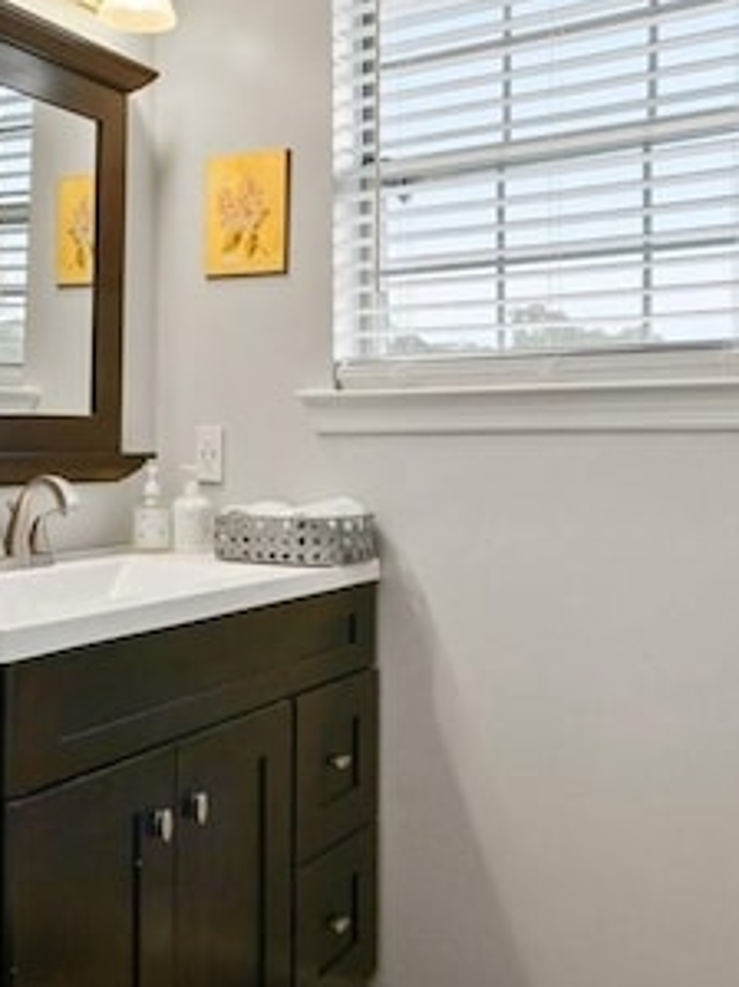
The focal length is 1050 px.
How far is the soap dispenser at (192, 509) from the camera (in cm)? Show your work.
Edges: (192, 466), (192, 552)
Actual span ≈ 18.5 cm
Span in the image = 552 - 466 = 86 px
Distance = focal length × actual span / span in the image = 1050 × 18.5 / 86 = 225.9 cm
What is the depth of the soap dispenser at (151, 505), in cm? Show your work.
Edges: (151, 461), (151, 551)
Actual span ≈ 19.6 cm
Span in the image = 551 - 461 = 90 px
Distance = focal length × actual span / span in the image = 1050 × 19.6 / 90 = 228.7 cm
